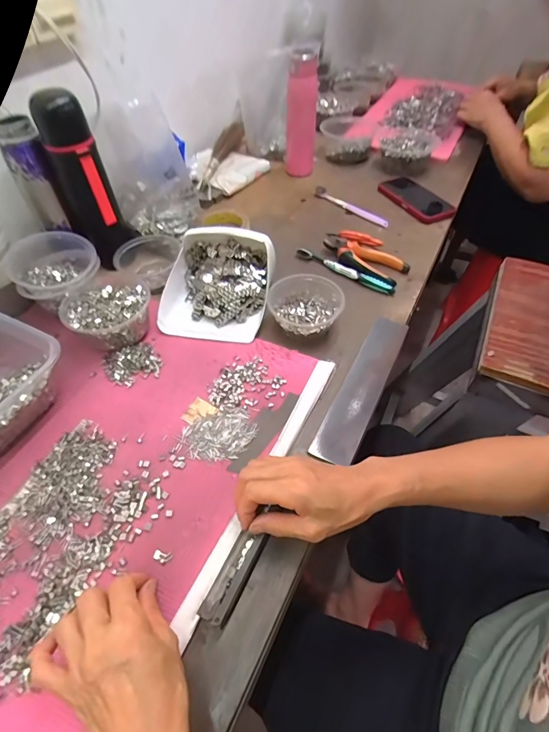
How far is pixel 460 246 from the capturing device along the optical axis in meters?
1.566

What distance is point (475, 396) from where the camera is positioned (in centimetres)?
59.8

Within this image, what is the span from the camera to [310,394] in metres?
0.470

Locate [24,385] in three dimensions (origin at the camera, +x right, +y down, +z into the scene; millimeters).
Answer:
(-305, 24, 459)

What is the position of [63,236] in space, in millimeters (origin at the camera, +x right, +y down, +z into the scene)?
(-306, -188, 545)

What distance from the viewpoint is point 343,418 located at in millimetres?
454

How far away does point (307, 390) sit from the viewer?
18.69 inches

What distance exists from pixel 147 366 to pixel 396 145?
0.723m

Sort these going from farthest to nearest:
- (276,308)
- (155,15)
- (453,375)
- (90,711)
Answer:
(453,375), (155,15), (276,308), (90,711)

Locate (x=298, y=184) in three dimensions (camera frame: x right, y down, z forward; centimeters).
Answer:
(5.3, -40.0, 83.0)

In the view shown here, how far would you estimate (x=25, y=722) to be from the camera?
0.949 ft

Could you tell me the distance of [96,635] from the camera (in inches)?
10.57

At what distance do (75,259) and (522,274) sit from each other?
0.768 metres

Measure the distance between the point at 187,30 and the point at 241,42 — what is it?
115mm

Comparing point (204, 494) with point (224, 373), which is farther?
point (224, 373)

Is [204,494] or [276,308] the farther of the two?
[276,308]

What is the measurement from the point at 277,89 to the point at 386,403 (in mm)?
858

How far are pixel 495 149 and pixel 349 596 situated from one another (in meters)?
1.054

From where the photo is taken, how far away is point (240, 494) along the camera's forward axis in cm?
33.8

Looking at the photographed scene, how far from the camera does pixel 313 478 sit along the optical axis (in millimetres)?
326

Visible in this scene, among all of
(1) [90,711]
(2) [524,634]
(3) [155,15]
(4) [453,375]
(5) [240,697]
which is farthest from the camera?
(4) [453,375]

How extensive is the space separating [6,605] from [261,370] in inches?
13.48
